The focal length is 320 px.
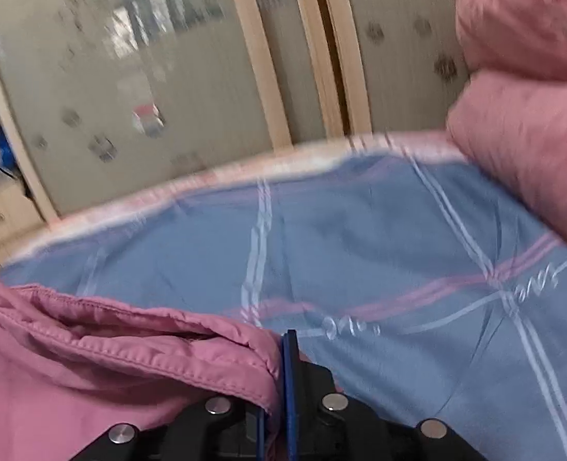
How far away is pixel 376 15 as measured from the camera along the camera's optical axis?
0.657 meters

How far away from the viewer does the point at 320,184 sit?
60.4 centimetres

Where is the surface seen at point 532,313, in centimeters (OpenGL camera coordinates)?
(27.9, -8.4, -26.6)

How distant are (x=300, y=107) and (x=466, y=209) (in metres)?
0.526

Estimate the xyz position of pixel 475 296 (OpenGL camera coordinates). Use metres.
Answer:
(0.220, -0.071, -0.310)

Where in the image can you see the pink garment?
(75, 389)

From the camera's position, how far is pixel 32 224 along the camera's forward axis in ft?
2.960

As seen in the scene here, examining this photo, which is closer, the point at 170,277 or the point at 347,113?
the point at 170,277

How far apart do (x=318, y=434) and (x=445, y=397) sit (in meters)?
0.234

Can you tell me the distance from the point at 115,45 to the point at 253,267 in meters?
0.684

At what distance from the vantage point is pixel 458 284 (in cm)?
33.5

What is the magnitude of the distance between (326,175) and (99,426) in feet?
1.903

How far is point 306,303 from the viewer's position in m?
0.365

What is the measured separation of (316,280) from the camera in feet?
1.301

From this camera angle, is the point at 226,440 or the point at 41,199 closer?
the point at 226,440

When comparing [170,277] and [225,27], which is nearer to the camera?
[170,277]

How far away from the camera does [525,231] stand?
340mm

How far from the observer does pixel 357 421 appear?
0.064 metres
